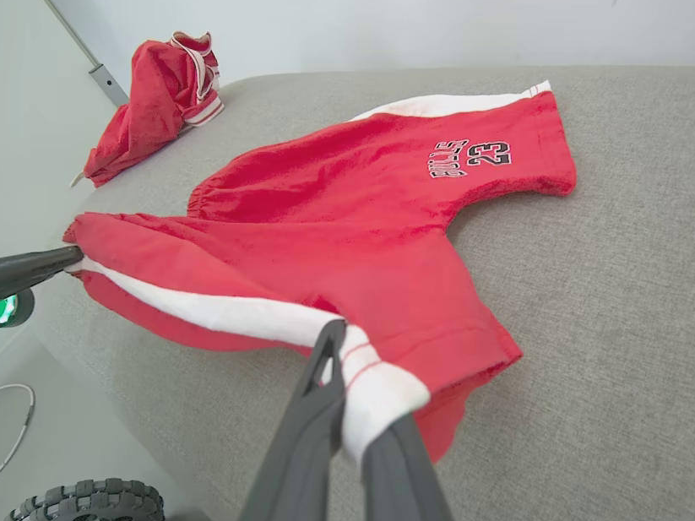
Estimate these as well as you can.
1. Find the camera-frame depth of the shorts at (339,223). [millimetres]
It's 287 millimeters away.
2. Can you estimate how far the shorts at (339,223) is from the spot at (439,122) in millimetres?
Around 142 millimeters.
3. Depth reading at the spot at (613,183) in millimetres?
The depth is 265 millimeters.
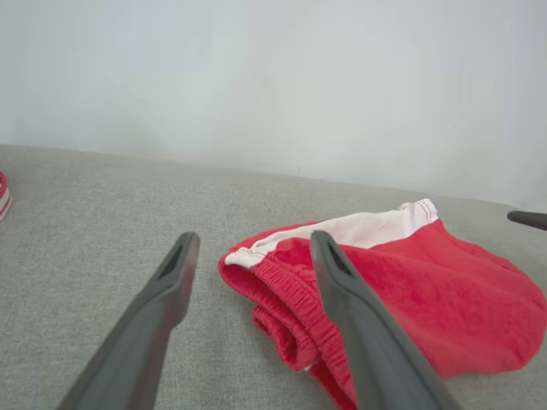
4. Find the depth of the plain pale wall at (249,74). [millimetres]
It's 444 millimeters away.
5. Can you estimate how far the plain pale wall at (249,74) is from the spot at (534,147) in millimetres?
Around 783 millimeters.
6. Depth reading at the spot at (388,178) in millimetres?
The depth is 681 millimeters.
